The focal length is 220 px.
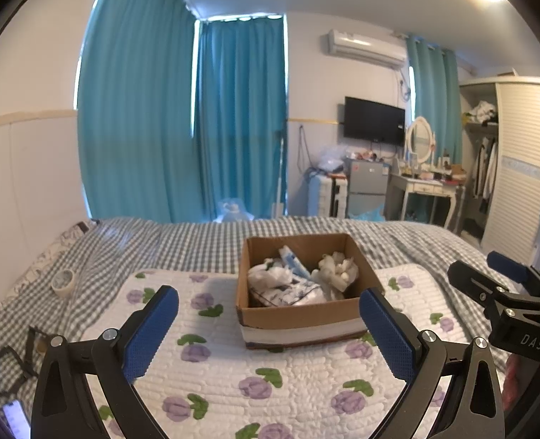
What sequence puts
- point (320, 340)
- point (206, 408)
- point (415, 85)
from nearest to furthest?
point (206, 408)
point (320, 340)
point (415, 85)

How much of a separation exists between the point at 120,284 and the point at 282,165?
2019 mm

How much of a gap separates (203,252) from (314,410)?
456 mm

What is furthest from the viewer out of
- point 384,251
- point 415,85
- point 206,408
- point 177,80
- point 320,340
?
point 415,85

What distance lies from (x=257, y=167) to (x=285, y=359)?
2.112 meters

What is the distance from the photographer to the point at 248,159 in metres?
2.227

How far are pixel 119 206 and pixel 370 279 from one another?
1.190 metres

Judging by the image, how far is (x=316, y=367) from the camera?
282mm

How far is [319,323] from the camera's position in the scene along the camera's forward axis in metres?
0.283

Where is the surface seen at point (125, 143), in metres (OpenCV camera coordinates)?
(-0.802, -0.434, 0.976)

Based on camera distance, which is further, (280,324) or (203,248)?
(203,248)

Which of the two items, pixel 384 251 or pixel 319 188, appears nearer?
pixel 384 251

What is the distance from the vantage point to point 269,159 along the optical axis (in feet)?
7.330

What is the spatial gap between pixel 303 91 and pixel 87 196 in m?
2.051

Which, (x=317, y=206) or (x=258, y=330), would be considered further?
(x=317, y=206)

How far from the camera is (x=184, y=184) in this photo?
1847 millimetres

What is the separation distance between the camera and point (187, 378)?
251 millimetres

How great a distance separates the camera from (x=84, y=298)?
0.317 metres

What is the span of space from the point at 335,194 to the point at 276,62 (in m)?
1.509

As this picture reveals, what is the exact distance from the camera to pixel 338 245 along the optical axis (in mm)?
447

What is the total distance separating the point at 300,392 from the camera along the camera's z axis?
0.782ft

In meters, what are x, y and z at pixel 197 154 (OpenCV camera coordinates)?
(-0.753, -0.689, 2.139)

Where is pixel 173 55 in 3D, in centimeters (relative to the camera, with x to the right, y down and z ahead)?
(-77.9, -135.6, 129.1)
